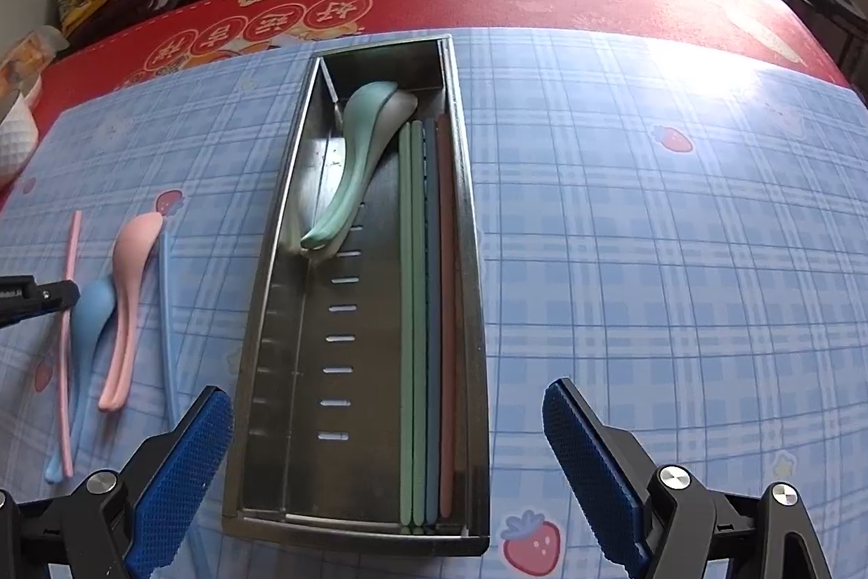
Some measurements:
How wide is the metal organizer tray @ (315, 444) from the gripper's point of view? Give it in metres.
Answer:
0.095 m.
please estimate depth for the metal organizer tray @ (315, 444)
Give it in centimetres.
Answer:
18.5 cm.
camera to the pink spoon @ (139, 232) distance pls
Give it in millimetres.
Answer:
253 mm.
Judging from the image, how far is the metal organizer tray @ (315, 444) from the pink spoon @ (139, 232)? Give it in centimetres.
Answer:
18.1 cm.
